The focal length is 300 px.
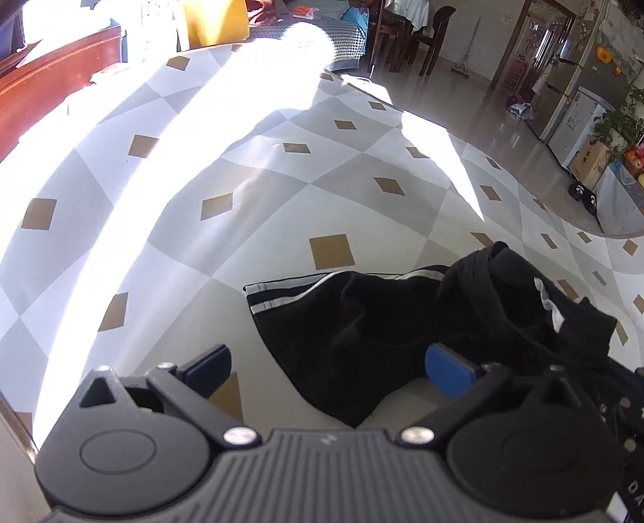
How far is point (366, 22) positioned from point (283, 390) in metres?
2.149

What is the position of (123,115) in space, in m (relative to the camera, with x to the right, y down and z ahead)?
(-0.318, -0.252, 0.335)

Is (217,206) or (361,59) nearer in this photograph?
(217,206)

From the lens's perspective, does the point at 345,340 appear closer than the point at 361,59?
Yes

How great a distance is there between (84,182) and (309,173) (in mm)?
315

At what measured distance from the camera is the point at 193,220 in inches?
13.34

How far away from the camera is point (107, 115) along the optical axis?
1.039ft

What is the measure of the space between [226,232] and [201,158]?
0.173 metres

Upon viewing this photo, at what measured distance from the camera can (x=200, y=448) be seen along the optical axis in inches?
2.10

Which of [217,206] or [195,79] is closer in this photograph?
[217,206]

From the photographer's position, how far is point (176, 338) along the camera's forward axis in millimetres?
233

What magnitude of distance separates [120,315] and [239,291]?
0.444 ft

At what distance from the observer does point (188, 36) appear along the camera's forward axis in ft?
1.502

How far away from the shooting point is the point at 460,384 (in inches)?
3.85

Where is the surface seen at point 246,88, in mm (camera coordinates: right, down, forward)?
(-169, -387, 510)

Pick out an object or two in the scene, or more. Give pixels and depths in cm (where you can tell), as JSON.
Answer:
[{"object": "checked tablecloth", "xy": [250, 193], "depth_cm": 36.5}, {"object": "black garment", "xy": [362, 334]}]

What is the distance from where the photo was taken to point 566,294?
0.354 m

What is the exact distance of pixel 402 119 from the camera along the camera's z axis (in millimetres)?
661
